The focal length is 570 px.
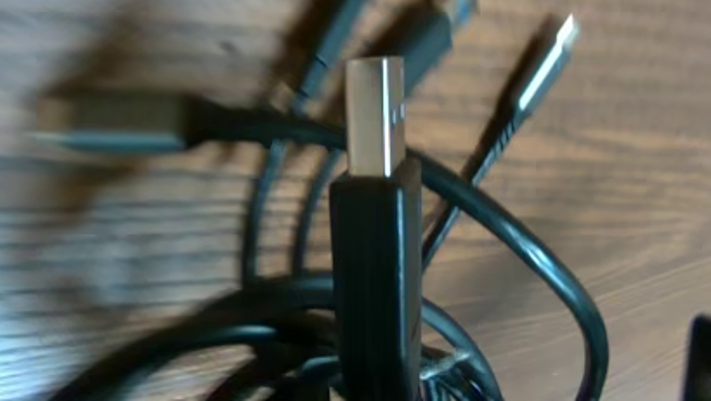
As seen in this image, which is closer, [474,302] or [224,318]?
[224,318]

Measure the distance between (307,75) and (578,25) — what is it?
9.4 centimetres

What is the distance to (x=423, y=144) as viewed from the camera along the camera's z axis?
0.162 m

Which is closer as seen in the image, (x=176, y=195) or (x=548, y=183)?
(x=176, y=195)

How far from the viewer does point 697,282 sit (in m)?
0.361

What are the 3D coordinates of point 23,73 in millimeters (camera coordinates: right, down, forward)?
(-58, -22, 99)

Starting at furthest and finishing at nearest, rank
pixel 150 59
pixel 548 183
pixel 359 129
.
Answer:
pixel 548 183 > pixel 150 59 > pixel 359 129

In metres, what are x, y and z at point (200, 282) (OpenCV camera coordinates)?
(-0.039, 0.021, 0.143)

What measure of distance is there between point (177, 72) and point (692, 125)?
0.750 ft

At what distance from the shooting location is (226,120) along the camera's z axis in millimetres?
120

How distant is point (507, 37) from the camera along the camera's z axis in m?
0.158

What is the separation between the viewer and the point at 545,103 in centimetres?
18.2

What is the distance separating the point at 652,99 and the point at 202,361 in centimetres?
19.0

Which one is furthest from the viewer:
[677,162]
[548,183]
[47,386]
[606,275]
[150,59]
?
[606,275]

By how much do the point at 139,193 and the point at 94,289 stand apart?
25 mm

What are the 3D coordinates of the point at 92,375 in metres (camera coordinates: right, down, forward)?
(-0.065, 0.043, 0.139)

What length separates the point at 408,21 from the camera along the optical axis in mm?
138

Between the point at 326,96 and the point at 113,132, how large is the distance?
0.051m

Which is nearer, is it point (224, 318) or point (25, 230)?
point (25, 230)

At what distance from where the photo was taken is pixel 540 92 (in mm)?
176

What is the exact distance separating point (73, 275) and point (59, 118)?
0.037 metres

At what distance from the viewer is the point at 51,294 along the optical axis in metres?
0.122

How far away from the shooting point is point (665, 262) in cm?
31.0
